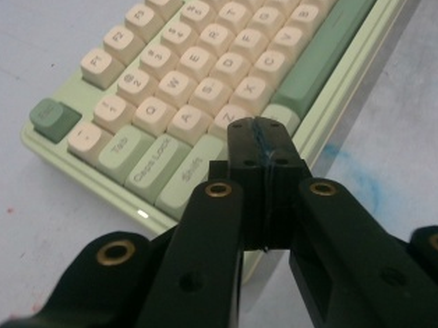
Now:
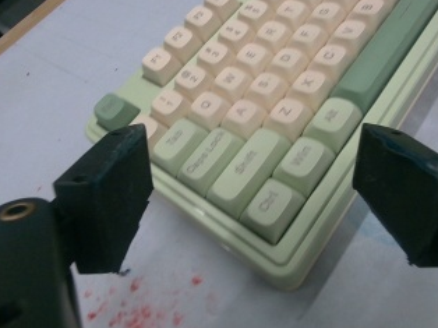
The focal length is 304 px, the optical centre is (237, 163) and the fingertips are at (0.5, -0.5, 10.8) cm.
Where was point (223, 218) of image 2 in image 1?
[169, 222]
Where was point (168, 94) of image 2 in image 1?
[110, 99]
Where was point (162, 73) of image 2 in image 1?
[103, 76]
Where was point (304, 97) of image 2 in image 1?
[246, 103]
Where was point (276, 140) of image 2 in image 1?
[221, 146]
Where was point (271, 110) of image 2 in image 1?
[215, 116]
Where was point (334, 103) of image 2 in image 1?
[273, 110]
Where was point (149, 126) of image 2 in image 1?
[93, 132]
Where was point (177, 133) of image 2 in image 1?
[123, 140]
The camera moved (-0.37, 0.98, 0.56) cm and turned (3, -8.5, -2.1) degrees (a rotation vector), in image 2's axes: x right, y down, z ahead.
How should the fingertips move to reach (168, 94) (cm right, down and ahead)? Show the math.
Match in image 1: (110, 99)
Lens distortion: small
With the camera's turn undone = (110, 99) rotated by (-3, 8.5, 2.1) degrees = (163, 115)
Shift in y = 115 - 94 = 21 px
Pixels from centre = 115 - 163 = -48 px
Depth = (focal length × move down - pixels from centre × move ahead) / shift = (304 × 0.98 - (-48) × 0.56) / 21 = (297.92 - (-26.88)) / 21 = 324.8 / 21 = 15.5 cm
Right of the camera = (x - centre x) × depth / focal length = (168 - 237) × 15.5 / 304 = -3.5 cm
Down from the camera = (y - centre y) × depth / focal length = (94 - 163) × 15.5 / 304 = -3.5 cm
Offset = (right, down, depth) - fingertips = (-3.5, -3.5, 15.5) - (0.5, -0.5, 10.8) = (-4.0, -3.0, 4.7) cm
Would the fingertips close on that exact spot? no
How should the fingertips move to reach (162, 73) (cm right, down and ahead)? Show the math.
Match in image 1: (103, 76)
Lens distortion: small
With the camera's turn undone = (103, 76) rotated by (-3, 8.5, 2.1) degrees = (158, 93)
Shift in y = 93 - 73 = 20 px
Pixels from centre = 93 - 163 = -70 px
Depth = (focal length × move down - pixels from centre × move ahead) / shift = (304 × 0.98 - (-70) × 0.56) / 20 = (297.92 - (-39.2)) / 20 = 337.12 / 20 = 16.9 cm
Right of the camera = (x - centre x) × depth / focal length = (162 - 237) × 16.9 / 304 = -4.2 cm
Down from the camera = (y - centre y) × depth / focal length = (73 - 163) × 16.9 / 304 = -5.0 cm
Offset = (right, down, depth) - fingertips = (-4.2, -5.0, 16.9) - (0.5, -0.5, 10.8) = (-4.7, -4.5, 6.1) cm
Would the fingertips close on that exact spot? no
